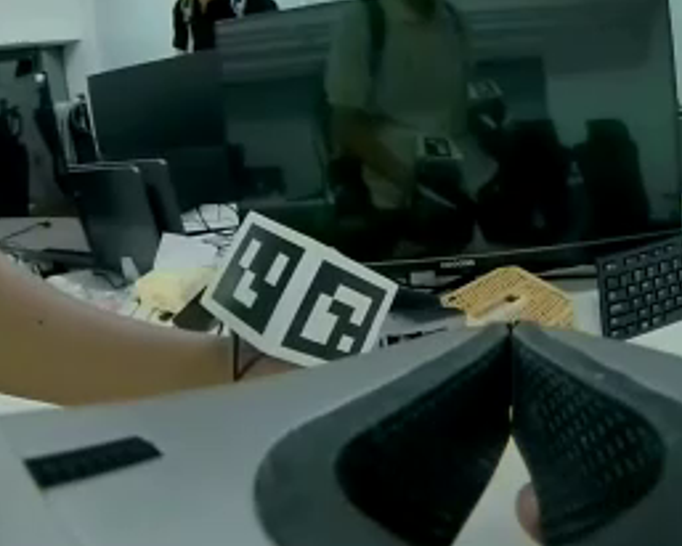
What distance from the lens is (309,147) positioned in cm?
52.7

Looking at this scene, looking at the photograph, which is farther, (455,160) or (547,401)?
(455,160)

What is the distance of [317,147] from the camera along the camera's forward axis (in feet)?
1.717

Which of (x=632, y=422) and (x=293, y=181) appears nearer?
(x=632, y=422)

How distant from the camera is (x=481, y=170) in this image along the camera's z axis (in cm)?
45.9

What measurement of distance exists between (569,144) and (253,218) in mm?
367

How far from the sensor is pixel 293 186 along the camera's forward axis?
559mm

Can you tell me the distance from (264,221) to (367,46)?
1.028 ft

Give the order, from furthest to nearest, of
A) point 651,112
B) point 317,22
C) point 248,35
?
point 248,35, point 317,22, point 651,112

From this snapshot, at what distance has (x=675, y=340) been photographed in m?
0.405

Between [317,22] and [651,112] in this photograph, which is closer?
[651,112]

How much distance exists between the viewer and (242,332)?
0.237 meters

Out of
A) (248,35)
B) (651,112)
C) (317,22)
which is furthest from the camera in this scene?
(248,35)

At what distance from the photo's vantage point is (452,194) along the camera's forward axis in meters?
0.485

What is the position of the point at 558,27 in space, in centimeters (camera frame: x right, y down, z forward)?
(23.6, -27.7, 35.2)

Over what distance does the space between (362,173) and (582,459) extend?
469mm

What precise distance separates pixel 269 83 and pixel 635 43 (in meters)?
0.478

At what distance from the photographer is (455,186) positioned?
47.9cm

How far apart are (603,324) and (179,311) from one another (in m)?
0.680

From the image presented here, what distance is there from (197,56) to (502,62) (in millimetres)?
798

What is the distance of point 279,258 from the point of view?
23.9cm

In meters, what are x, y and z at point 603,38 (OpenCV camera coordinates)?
(0.291, -0.263, 0.336)

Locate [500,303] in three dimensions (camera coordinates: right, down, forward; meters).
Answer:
(0.176, 0.042, 0.451)
